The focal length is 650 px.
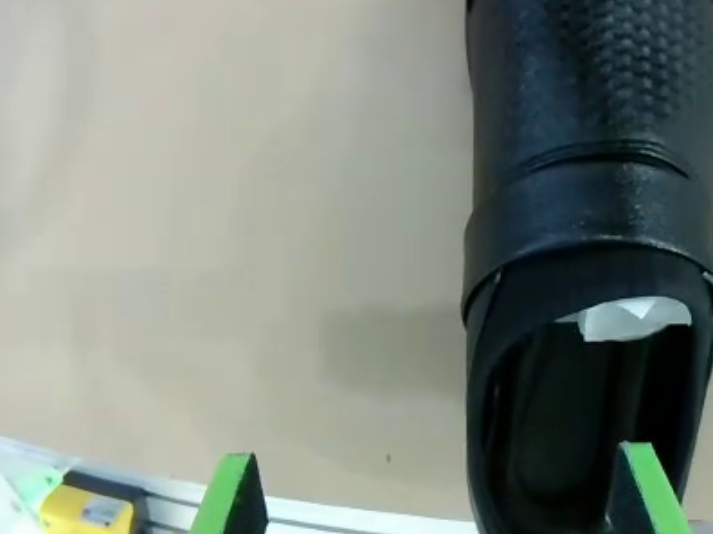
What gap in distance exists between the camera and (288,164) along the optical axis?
24.8 cm

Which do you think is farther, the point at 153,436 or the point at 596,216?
the point at 153,436

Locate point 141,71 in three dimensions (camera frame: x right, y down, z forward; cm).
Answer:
(-8.9, -7.9, 25.1)

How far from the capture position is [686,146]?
0.15 metres

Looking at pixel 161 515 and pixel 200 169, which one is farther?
pixel 161 515

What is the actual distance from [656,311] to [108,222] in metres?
0.22

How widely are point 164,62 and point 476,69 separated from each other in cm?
12.8

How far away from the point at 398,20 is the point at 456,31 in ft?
0.07

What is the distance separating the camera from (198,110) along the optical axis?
25.0 centimetres

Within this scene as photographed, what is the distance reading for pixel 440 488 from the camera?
0.27 meters

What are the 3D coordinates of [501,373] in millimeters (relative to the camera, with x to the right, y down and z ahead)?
(36, 27, 161)

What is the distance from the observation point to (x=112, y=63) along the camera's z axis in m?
0.25

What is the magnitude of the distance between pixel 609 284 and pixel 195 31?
7.31 inches

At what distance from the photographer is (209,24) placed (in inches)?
9.45

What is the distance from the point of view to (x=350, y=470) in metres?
0.28

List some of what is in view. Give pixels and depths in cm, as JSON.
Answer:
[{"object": "tan table", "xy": [123, 103], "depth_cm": 25.6}]

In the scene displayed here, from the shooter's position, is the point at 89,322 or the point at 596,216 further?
the point at 89,322

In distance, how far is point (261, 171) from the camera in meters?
0.25
